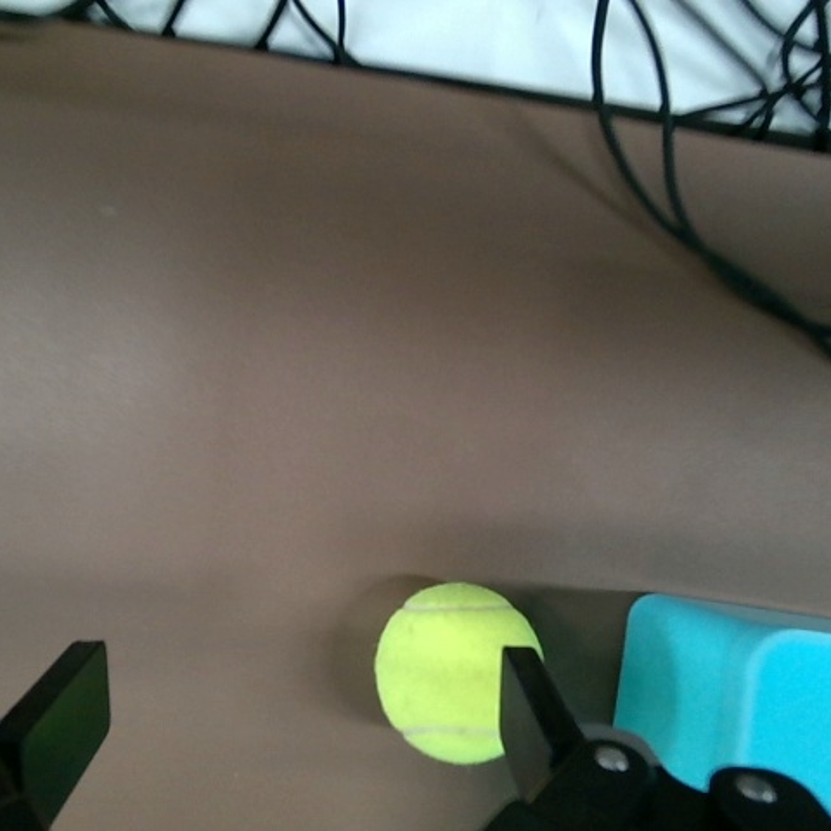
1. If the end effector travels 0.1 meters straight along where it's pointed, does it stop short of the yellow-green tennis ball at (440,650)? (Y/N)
N
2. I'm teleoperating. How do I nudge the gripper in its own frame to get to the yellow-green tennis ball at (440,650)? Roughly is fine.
Right: 0.04 meters, down: 0.04 meters, forward: 0.09 meters
